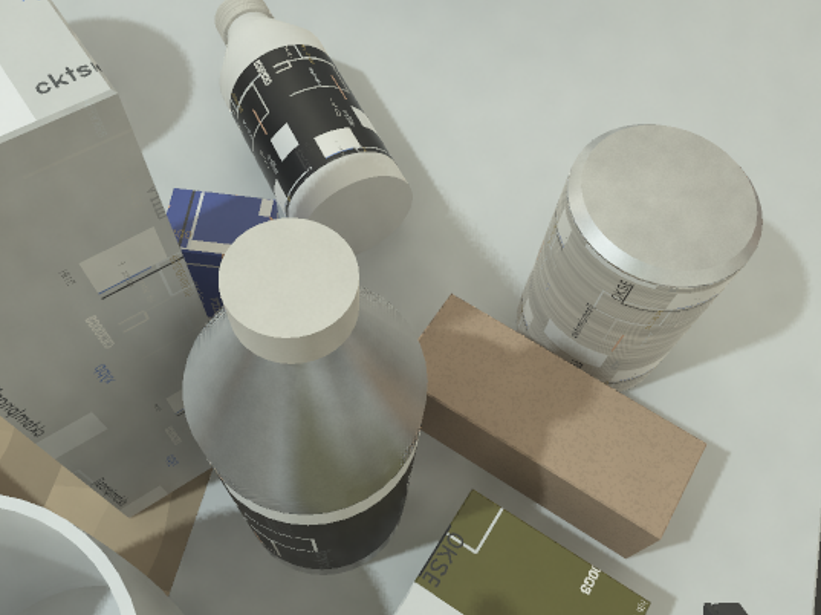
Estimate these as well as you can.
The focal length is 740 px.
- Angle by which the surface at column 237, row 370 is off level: 60°
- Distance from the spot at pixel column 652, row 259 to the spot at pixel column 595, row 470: 3.5 in
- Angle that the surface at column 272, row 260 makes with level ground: 0°
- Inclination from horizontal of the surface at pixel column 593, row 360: 90°
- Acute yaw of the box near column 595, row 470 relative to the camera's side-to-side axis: 33°
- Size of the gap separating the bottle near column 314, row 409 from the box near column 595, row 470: 0.6 in
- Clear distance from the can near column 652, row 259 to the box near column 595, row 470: 0.3 in
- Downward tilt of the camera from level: 61°
